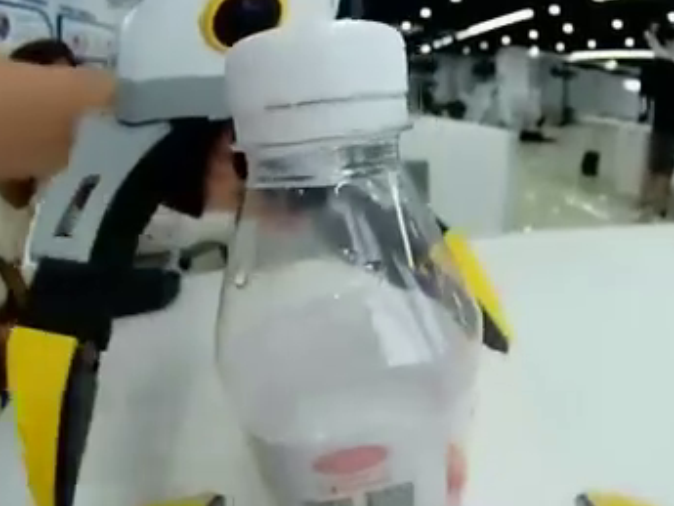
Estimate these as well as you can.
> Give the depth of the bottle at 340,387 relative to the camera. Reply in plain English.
The bottle at 340,387 is at a depth of 3 inches.
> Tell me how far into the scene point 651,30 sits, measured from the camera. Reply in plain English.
The range from the camera to point 651,30 is 131 inches.
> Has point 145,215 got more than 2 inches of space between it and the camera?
yes
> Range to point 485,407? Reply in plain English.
The z-distance from the camera to point 485,407 is 8 inches.
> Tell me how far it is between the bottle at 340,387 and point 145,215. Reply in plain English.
The distance from the bottle at 340,387 to point 145,215 is 4 inches.
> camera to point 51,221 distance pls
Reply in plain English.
In camera coordinates, point 51,221 has a depth of 4 inches.
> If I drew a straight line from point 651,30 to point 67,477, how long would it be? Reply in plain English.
A string stretched from point 651,30 to point 67,477 would measure 222 inches.
